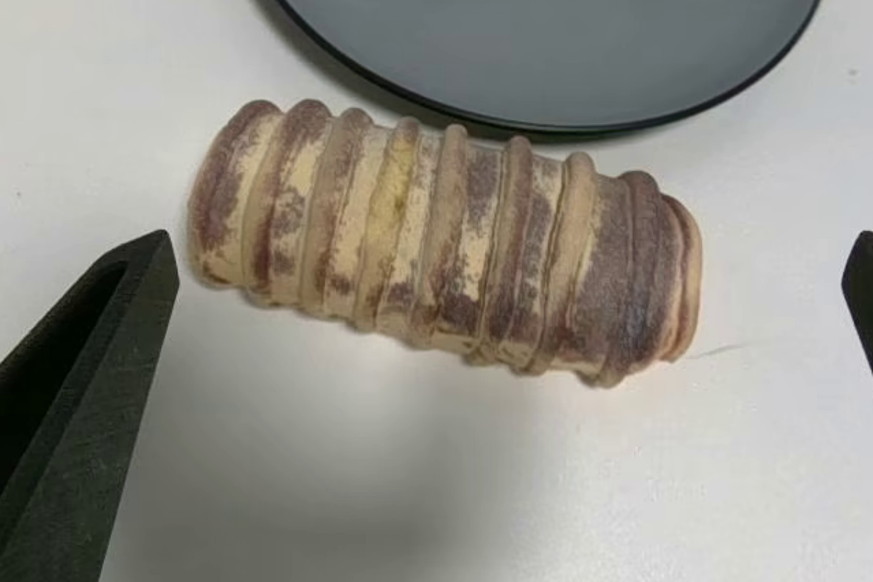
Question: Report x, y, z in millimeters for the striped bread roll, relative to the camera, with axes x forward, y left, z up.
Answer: [249, -4, 19]

